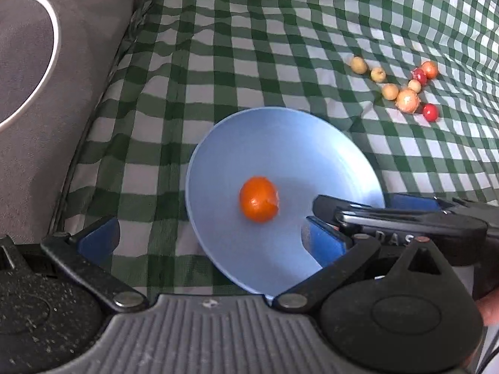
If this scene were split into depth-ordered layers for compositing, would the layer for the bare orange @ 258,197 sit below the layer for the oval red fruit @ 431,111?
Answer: No
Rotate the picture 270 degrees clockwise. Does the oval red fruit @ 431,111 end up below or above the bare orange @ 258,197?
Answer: Above
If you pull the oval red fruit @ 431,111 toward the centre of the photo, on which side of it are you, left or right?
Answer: Left
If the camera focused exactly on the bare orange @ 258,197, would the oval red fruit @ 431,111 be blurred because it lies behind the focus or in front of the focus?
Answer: Behind the focus
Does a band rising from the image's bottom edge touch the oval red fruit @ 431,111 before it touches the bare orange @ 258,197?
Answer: No
